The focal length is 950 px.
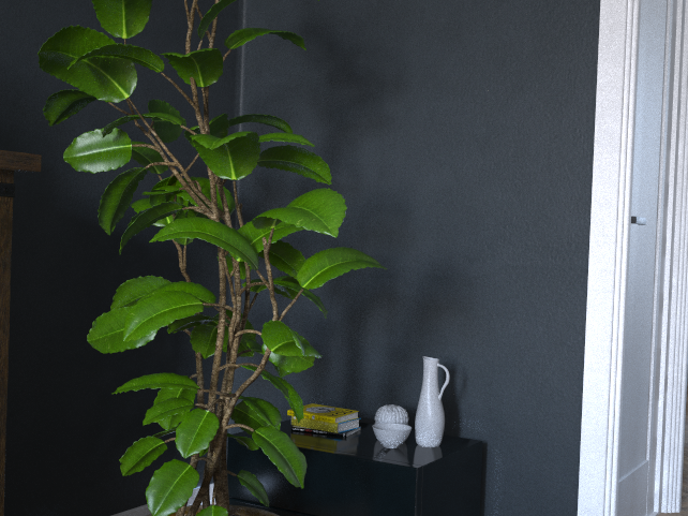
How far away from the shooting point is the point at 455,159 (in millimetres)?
3101

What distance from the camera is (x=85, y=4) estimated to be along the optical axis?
290 cm

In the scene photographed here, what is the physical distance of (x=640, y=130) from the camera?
3.21 metres

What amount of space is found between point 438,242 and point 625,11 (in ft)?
3.01

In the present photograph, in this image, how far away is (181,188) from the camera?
90.8 inches

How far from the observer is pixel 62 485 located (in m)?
2.91

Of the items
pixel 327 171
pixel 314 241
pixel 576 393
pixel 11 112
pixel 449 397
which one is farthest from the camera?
pixel 314 241

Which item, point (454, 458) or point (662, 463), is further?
point (662, 463)

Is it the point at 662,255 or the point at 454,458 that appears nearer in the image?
the point at 454,458

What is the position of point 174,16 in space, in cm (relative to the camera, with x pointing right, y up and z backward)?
(-58, 82, -324)

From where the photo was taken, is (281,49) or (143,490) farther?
(281,49)

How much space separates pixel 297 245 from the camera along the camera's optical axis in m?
3.43

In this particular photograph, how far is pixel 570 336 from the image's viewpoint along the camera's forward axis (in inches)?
114

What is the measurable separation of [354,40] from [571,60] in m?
0.79

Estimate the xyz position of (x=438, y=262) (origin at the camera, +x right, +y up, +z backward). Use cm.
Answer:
(31, -1, -313)

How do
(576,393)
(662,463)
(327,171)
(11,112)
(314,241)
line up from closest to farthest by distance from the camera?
(327,171), (11,112), (576,393), (314,241), (662,463)

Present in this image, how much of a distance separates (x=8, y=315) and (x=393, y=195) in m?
1.44

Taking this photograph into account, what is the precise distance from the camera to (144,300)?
6.94ft

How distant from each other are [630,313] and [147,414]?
69.5 inches

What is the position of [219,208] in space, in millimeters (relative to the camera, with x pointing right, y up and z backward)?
(-300, 118, -2288)

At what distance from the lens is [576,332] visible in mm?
2890

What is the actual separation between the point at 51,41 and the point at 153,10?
3.67 feet

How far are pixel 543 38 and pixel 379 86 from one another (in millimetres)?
591
